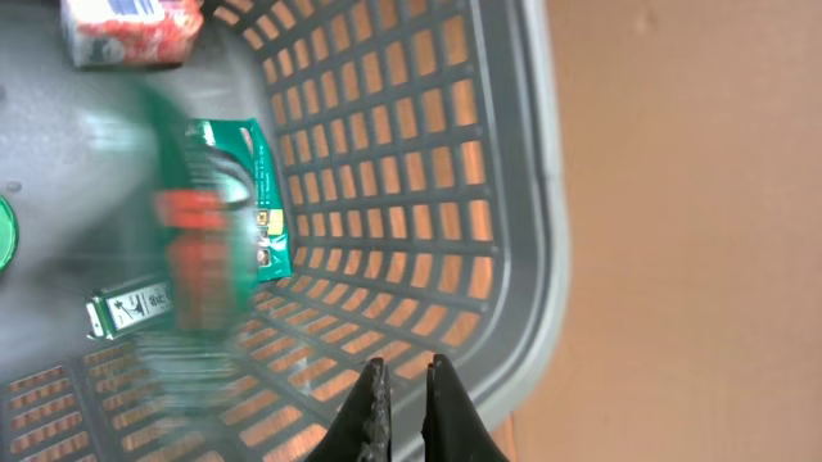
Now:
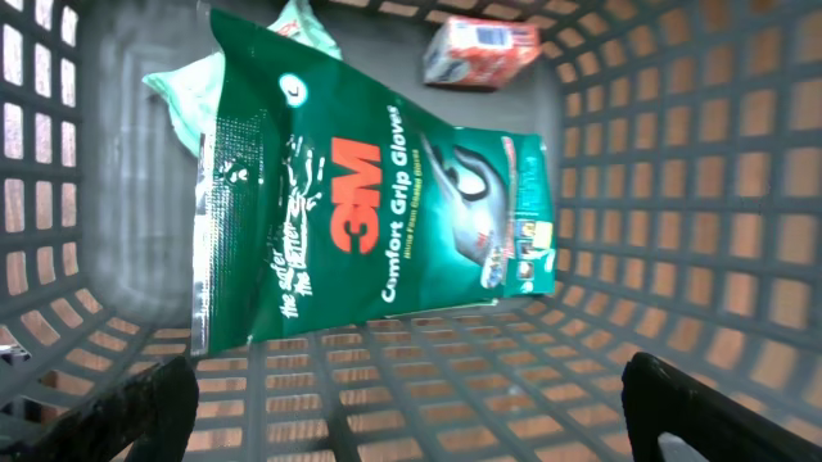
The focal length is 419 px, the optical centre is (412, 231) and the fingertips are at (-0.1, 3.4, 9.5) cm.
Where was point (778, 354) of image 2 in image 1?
[481, 269]
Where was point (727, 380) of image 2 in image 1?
[453, 302]
